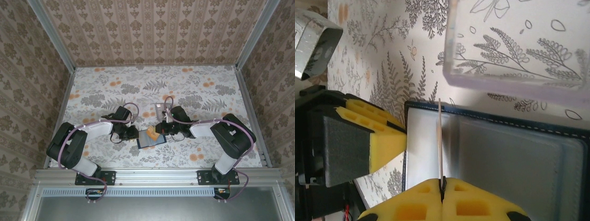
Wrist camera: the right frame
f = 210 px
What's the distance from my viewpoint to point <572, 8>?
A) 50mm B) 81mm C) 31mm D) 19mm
B)
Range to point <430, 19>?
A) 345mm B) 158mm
B)
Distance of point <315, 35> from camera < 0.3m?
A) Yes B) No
A)
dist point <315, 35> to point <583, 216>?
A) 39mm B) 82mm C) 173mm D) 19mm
C)
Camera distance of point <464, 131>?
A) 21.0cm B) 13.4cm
B)
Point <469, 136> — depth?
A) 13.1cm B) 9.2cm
A)
